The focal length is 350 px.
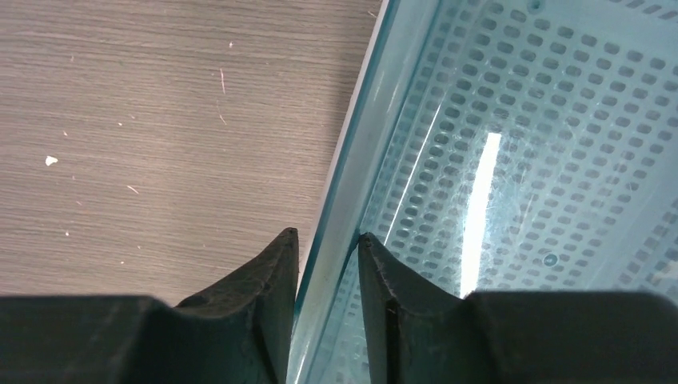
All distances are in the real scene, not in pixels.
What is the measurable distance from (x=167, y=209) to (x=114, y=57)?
0.114 metres

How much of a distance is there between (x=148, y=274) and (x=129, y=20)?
0.653 ft

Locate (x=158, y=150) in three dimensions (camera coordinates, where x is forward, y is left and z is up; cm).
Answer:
(25.8, 13.2, 3.5)

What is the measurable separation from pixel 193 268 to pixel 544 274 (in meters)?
0.281

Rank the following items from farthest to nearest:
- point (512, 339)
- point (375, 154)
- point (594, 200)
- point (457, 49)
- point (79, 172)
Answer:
point (79, 172), point (594, 200), point (457, 49), point (375, 154), point (512, 339)

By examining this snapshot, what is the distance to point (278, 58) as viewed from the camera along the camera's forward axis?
232 mm

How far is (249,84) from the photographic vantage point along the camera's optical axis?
23.9 centimetres

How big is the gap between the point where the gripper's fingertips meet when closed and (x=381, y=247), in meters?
0.036

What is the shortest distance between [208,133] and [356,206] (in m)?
0.155

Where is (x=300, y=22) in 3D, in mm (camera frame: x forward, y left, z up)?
(224, 23, 113)

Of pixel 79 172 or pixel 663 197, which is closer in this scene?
pixel 663 197

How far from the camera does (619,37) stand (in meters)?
0.209

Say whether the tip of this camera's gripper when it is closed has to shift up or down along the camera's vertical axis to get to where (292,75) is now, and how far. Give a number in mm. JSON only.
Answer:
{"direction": "up", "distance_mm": 100}

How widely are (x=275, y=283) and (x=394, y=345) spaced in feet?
0.120

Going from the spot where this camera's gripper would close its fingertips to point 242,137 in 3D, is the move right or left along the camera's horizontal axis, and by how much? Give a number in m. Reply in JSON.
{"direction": "left", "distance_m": 0.064}

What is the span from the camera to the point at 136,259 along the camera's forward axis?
11.50 inches

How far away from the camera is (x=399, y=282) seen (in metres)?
0.087

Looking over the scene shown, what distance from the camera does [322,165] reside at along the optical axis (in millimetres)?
256

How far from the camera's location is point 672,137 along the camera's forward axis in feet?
0.729

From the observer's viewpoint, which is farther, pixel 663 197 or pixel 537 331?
pixel 663 197

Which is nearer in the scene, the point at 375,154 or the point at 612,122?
the point at 375,154

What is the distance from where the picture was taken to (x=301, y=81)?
0.237 meters

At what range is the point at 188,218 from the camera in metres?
0.277

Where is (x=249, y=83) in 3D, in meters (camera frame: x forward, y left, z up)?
(0.239, 0.059, 0.078)

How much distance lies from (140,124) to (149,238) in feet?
0.307

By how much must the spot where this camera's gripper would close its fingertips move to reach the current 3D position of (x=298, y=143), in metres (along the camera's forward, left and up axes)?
(0.103, 0.023, 0.056)

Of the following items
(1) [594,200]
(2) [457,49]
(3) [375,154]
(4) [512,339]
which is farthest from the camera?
(1) [594,200]
